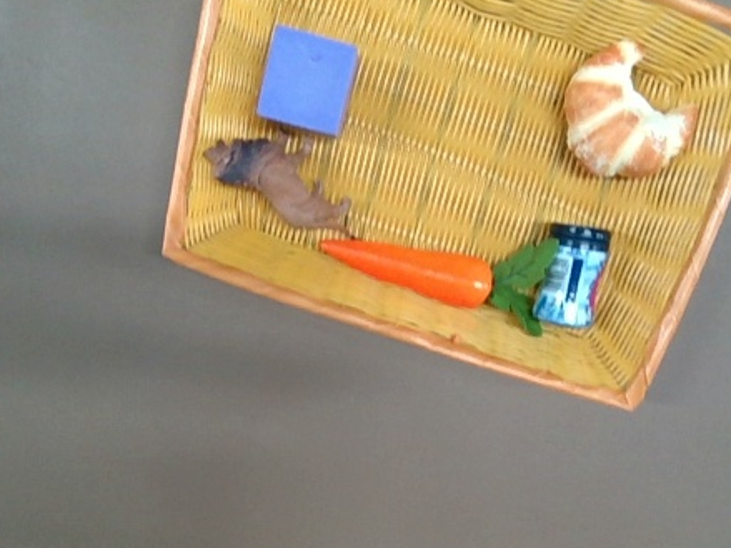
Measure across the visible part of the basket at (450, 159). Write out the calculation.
Physical size ≈ 38.9 cm
Edges: (195, 51), (720, 223)
Apparent size = √((720 - 195)² + (223 - 51)²) = 552 px
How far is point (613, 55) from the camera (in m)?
0.465
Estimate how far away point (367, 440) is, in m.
0.586
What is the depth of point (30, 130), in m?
0.533
